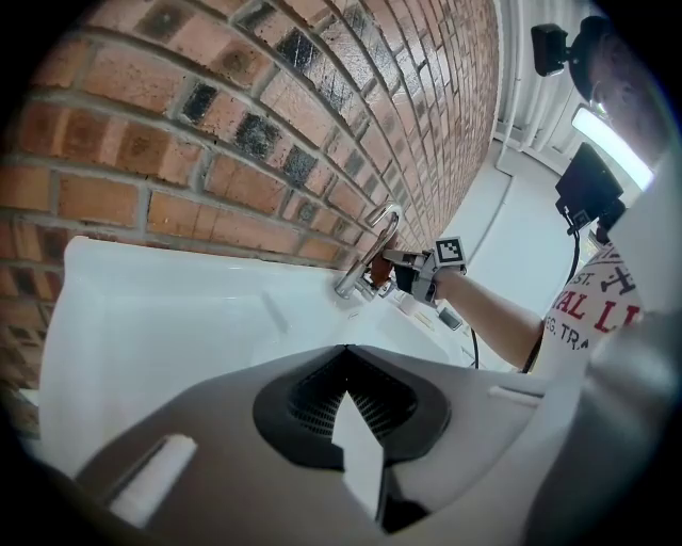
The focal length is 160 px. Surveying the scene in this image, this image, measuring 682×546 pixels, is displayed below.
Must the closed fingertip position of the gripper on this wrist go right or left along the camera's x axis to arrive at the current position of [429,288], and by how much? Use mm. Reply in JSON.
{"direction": "right", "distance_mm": 185}

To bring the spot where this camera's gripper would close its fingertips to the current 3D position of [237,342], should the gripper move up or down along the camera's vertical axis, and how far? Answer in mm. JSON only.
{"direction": "down", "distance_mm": 37}

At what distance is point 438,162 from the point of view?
49.6 cm

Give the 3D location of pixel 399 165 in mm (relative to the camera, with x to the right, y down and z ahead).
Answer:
(148, -273, 360)

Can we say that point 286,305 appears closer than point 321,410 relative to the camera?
No

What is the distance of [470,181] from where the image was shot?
1.138 meters

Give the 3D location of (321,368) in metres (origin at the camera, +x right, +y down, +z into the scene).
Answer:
(-0.011, 0.051, 0.077)

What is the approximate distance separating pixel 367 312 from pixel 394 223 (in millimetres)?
272

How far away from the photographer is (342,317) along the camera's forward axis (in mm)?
378

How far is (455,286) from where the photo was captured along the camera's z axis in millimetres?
290

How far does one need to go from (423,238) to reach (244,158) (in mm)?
1085

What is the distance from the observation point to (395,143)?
0.300 metres

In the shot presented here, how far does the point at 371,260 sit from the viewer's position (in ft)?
1.331

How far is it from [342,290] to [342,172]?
11.11 inches

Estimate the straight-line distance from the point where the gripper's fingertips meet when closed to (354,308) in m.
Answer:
0.337

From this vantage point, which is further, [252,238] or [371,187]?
[371,187]

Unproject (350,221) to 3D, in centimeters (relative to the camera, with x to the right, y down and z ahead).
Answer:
(2.0, -11.9, 37.3)

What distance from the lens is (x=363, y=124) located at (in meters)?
0.223

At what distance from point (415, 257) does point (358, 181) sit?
208mm

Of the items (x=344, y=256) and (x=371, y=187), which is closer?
(x=371, y=187)

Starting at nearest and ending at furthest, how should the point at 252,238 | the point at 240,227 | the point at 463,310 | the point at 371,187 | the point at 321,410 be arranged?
1. the point at 321,410
2. the point at 240,227
3. the point at 252,238
4. the point at 463,310
5. the point at 371,187

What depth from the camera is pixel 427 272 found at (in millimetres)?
317

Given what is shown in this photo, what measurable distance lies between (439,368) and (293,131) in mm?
279

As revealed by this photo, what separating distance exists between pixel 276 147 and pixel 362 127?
16.3cm

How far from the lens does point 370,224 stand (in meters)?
0.274

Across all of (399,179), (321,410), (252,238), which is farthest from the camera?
(399,179)

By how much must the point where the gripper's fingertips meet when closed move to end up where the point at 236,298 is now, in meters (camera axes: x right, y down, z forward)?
(-0.161, -0.014, 0.098)
